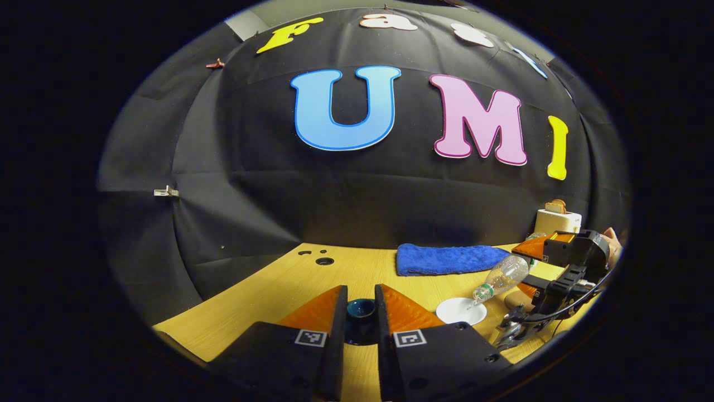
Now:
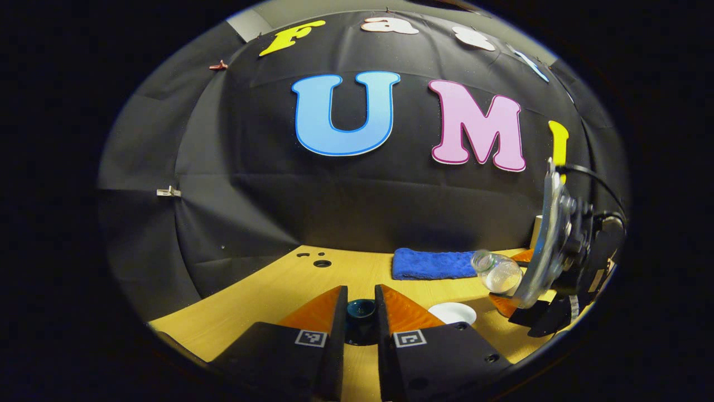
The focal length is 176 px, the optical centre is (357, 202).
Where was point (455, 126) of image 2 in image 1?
[457, 120]
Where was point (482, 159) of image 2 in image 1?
[484, 153]
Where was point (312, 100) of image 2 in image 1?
[311, 95]
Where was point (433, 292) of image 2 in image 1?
[439, 287]
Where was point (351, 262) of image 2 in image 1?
[354, 259]
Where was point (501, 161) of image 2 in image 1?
[503, 154]
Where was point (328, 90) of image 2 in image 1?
[328, 85]
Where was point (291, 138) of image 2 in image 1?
[291, 133]
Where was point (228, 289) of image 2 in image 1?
[229, 290]
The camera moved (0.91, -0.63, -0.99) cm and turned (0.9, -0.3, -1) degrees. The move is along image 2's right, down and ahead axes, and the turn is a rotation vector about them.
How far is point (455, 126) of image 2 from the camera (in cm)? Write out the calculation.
Match in image 1: (457, 120)
Lens distortion: too large to triangulate
Depth by eye ≈ 40.2 cm
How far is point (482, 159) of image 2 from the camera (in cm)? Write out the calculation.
Match in image 1: (484, 153)
Lens distortion: too large to triangulate
Depth by eye ≈ 41.0 cm
